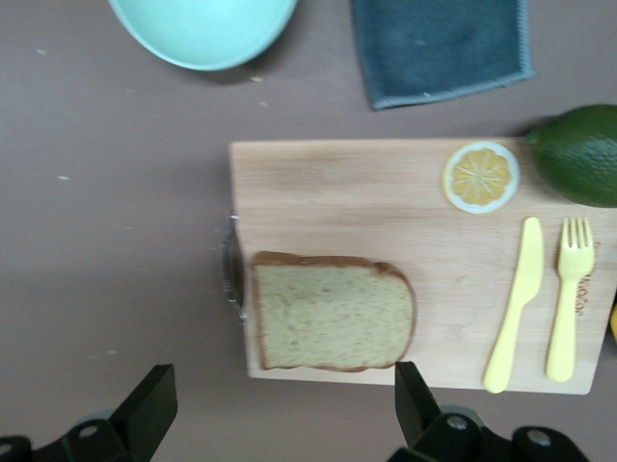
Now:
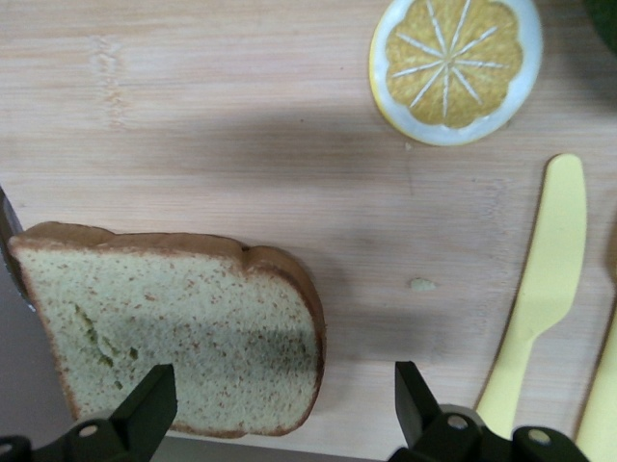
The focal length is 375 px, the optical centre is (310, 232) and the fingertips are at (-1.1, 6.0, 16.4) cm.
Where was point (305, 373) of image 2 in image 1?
[406, 328]
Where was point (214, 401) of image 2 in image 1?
[352, 349]
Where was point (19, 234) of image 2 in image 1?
[251, 258]
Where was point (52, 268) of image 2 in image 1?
[273, 275]
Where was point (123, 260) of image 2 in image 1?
[315, 270]
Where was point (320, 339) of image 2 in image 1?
[415, 309]
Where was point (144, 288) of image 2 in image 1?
[323, 285]
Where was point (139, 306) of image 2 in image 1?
[318, 295]
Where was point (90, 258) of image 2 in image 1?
[296, 270]
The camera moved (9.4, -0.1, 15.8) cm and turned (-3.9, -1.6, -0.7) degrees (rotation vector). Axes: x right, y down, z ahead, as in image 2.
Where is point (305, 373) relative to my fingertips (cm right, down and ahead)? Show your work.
Match in image 1: (406, 328)
Lens distortion: small
Corrected for the turn = (406, 328) rotated by (3.9, 1.6, 0.7) degrees = (415, 303)
Parallax in x = 415 − 305 = 110 px
Pixels from centre = 415 − 310 = 105 px
Depth = (focal length × move right − pixels from centre × move ahead) / parallax = (375 × 9.4 − 105 × 15.8) / 110 = (3525 − 1659) / 110 = 1866 / 110 = 17.0 cm
Right of the camera = (x − centre x) × depth / focal length = (305 − 310) × 17.0 / 375 = -0.2 cm
Down from the camera = (y − centre y) × depth / focal length = (373 − 232) × 17.0 / 375 = 6.4 cm
From the fingertips = (right, down, depth) − fingertips = (-0.2, 6.4, 17.0) − (-1.1, 6.0, 16.4) = (0.9, 0.4, 0.6) cm
Would the fingertips close on that exact spot? yes
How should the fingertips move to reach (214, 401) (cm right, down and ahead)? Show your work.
Match in image 1: (352, 349)
Lens distortion: small
Corrected for the turn = (352, 349) rotated by (3.9, 1.6, 0.7) degrees = (360, 322)
Parallax in x = 360 − 214 = 146 px
Pixels from centre = 360 − 310 = 50 px
Depth = (focal length × move right − pixels from centre × move ahead) / parallax = (375 × 9.4 − 50 × 15.8) / 146 = (3525 − 790) / 146 = 2735 / 146 = 18.7 cm
Right of the camera ≈ -4.8 cm
Down from the camera ≈ 8.6 cm
From the fingertips = (right, down, depth) − fingertips = (-4.8, 8.6, 18.7) − (-1.1, 6.0, 16.4) = (-3.7, 2.6, 2.3) cm
Would the fingertips close on that exact spot? no
